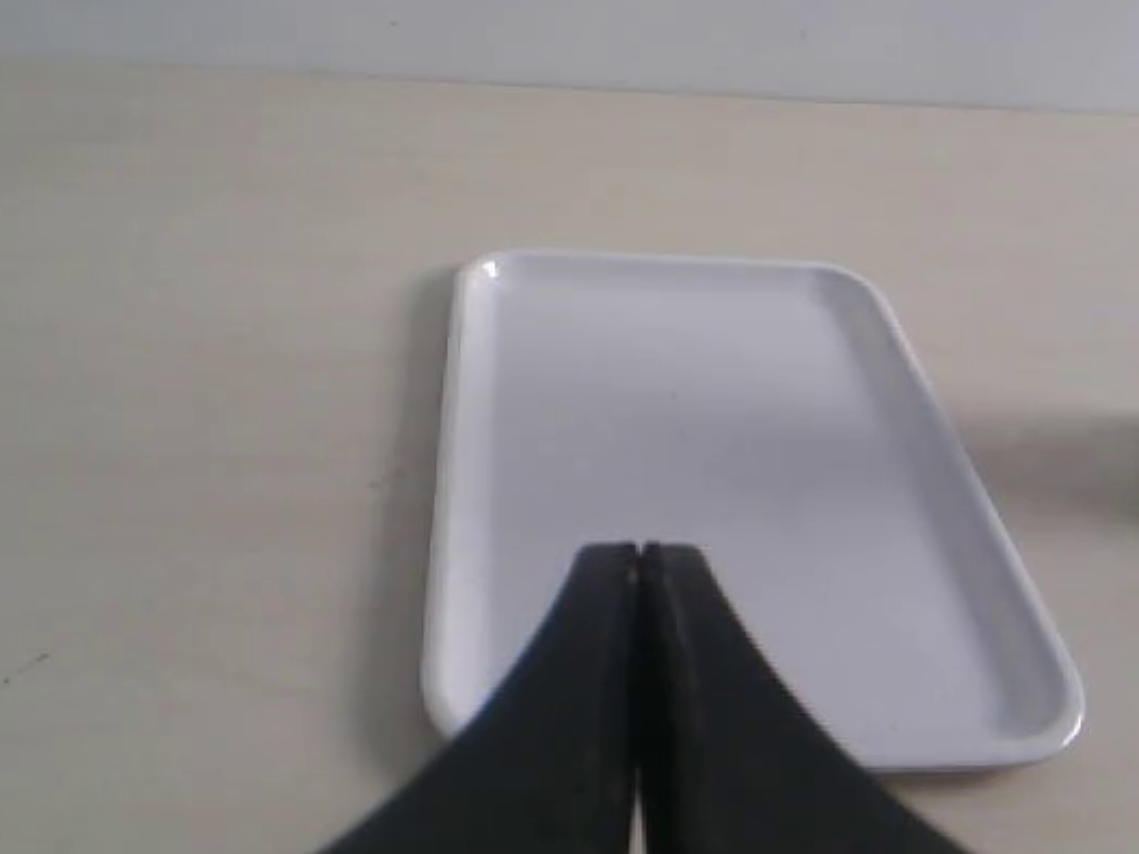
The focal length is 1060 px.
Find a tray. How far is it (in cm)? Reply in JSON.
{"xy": [740, 409], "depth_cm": 42.2}
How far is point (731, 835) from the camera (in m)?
0.065
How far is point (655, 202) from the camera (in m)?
0.564
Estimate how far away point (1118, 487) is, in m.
0.417
